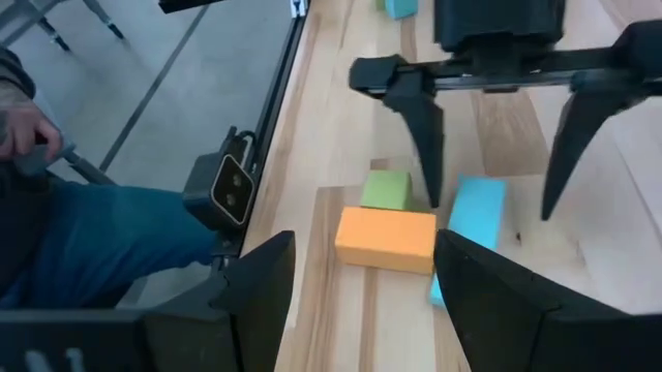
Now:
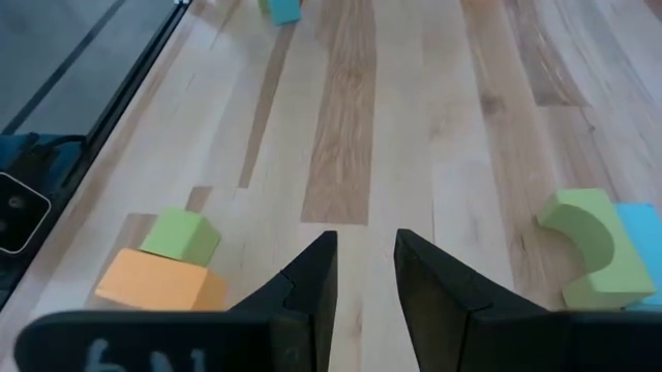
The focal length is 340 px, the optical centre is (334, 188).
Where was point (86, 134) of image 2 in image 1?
[254, 131]
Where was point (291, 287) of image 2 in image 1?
on the gripper
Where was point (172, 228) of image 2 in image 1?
[384, 187]
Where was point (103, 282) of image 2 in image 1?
[340, 234]
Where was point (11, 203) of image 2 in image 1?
[234, 180]
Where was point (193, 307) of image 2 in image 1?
[432, 246]
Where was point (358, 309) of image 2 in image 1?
[574, 244]
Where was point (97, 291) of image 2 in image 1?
[337, 242]
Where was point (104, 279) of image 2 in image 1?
[340, 231]
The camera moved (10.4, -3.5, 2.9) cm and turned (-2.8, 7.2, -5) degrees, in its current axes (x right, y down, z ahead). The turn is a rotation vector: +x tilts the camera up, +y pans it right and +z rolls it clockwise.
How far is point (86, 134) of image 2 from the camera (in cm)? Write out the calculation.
In image 1: (254, 131)
Lens distortion: small
With the camera's turn undone = (254, 131) rotated by (2.8, -7.2, 5) degrees = (213, 102)
Shift in x = 213 - 86 = 127 px
Pixels from centre = 213 - 334 = -121 px
Depth = (focal length * move right - pixels from centre * move ahead) / shift = (340 * 10.4 - (-121) * 2.9) / 127 = (3536 - (-350.9)) / 127 = 3886.9 / 127 = 30.6 cm
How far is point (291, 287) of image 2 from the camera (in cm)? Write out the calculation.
In image 1: it moves with the camera, so can't triangulate
Estimated depth ~ 6.8 cm
